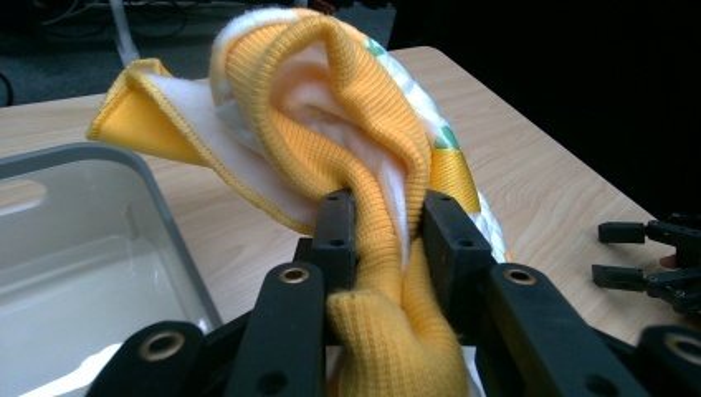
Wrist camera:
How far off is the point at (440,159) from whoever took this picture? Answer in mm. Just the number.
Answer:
121
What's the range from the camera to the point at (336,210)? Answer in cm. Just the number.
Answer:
9.2
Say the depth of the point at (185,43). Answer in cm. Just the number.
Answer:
162.1
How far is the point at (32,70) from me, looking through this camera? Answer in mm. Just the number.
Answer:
1283
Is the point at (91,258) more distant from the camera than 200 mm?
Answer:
yes
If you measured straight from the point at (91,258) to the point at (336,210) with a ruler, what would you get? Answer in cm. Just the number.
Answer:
25.1
